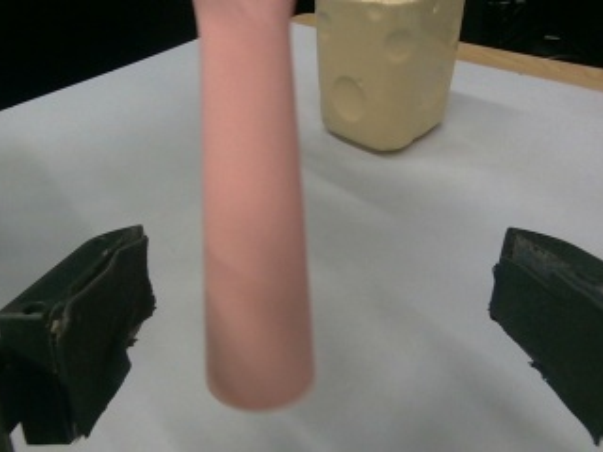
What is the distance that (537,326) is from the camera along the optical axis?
3.22 inches

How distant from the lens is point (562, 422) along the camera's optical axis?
0.169 metres

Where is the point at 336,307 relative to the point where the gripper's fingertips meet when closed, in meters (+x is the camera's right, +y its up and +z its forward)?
(0.016, -0.037, 0.104)

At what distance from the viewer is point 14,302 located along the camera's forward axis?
6.2 cm

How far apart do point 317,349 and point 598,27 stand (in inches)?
71.51

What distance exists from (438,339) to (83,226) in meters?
0.241

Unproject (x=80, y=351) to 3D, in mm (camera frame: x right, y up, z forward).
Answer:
(-36, -21, 65)

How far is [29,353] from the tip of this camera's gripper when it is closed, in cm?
7.0

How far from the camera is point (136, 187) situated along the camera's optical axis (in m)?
0.313

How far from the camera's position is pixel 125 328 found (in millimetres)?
80

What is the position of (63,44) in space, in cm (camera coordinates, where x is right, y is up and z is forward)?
(-40.8, 31.2, 67.4)

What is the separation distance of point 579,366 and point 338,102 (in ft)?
0.878

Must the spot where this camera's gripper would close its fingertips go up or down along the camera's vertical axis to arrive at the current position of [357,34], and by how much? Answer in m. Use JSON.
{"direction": "up", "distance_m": 0.130}

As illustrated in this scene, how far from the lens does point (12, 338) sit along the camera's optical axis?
59mm

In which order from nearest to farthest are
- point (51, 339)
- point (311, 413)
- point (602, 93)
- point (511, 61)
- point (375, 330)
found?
point (51, 339), point (311, 413), point (375, 330), point (602, 93), point (511, 61)

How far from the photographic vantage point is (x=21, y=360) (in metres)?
0.060

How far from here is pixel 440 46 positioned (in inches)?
10.96

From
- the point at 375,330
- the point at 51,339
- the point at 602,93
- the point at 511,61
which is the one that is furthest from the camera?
the point at 511,61

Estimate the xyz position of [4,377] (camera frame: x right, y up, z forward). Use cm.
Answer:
(-4.6, -2.4, 6.1)

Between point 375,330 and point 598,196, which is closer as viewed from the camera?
point 375,330

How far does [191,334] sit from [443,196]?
0.596ft

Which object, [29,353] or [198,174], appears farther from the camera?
[198,174]

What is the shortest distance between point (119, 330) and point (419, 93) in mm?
266

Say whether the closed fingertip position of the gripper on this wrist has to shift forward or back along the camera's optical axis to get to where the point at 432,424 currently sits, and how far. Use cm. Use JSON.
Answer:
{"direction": "forward", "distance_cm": 5.9}

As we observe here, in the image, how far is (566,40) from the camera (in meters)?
1.666

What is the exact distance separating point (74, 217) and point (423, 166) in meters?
0.258
